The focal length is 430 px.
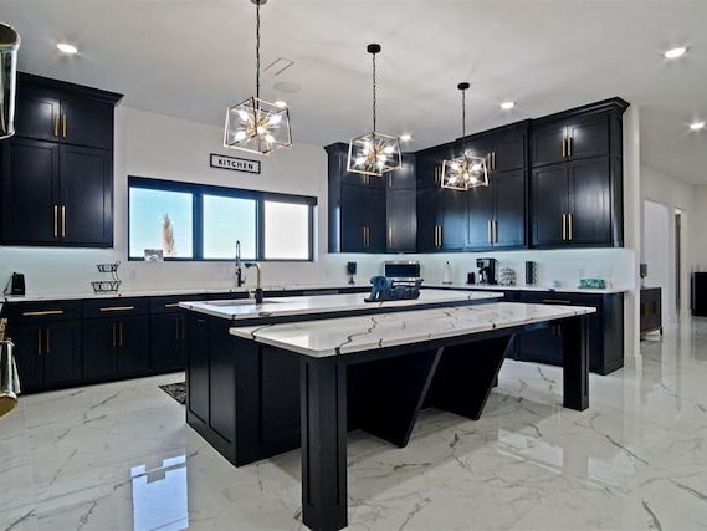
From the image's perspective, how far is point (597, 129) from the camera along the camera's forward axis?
16.1 feet

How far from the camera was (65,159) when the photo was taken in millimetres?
4329

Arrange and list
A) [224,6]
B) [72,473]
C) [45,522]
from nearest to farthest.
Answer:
[45,522] → [72,473] → [224,6]

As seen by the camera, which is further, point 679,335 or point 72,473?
point 679,335

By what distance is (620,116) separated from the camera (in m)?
4.94

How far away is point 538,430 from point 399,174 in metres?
4.75

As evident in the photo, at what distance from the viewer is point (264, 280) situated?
605 cm

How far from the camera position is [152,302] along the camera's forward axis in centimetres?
463

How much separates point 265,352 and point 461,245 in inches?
174

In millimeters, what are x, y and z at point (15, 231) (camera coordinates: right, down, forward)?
(-3184, -316, 4067)

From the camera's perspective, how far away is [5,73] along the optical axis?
105 cm

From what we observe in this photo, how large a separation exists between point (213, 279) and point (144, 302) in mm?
1117

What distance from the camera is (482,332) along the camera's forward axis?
2665mm

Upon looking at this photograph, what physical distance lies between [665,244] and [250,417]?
926 cm

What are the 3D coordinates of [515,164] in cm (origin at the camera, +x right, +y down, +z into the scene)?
(212, -132, 566)

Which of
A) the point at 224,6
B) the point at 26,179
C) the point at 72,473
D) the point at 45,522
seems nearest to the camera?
the point at 45,522

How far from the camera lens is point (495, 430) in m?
3.17

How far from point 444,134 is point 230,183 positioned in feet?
10.0

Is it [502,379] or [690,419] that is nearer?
[690,419]

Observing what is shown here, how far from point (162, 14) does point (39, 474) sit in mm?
3133

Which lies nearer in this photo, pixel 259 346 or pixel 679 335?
pixel 259 346

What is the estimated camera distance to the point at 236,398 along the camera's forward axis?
8.46 feet

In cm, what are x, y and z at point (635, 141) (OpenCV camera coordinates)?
(323, -142, 493)
